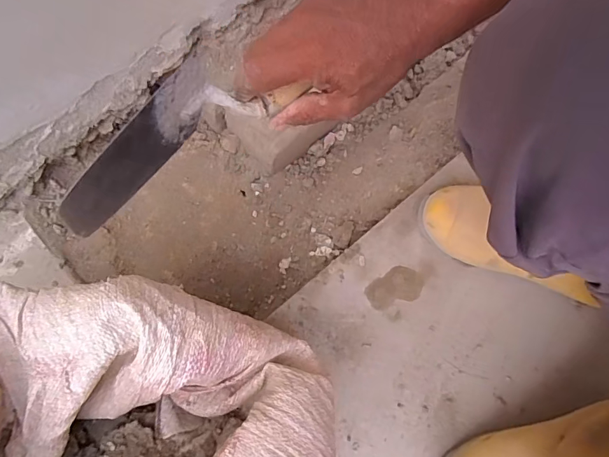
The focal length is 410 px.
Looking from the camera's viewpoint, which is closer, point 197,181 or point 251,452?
point 251,452

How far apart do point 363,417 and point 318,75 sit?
39.6 centimetres

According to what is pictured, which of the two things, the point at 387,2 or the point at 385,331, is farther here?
the point at 385,331

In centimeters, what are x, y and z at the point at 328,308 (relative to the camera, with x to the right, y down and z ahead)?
(3.0, 10.1, 52.2)

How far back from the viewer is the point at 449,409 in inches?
19.57

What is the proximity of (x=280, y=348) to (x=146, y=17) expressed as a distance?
15.29 inches

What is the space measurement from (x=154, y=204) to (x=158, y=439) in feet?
1.054

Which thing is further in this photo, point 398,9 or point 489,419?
point 489,419

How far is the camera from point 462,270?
1.754 feet

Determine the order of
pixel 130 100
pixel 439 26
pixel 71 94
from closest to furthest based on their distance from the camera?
pixel 439 26 < pixel 71 94 < pixel 130 100

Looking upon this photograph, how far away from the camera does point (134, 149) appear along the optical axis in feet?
0.901

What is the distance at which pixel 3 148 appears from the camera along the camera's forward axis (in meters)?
0.466

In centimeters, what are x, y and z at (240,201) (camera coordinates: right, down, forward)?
(-9.3, -3.9, 59.8)

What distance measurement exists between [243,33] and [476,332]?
1.658ft

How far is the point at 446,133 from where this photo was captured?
0.610 meters

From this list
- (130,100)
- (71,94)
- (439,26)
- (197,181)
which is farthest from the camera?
(197,181)

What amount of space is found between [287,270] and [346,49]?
13.40 inches

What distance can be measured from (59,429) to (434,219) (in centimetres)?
42.1

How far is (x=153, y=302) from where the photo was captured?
30.2cm

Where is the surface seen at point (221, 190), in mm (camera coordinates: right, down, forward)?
(-119, -54, 594)

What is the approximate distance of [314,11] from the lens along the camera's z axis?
30.6cm

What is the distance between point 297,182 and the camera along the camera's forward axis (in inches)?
24.42

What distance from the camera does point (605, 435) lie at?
15.66 inches
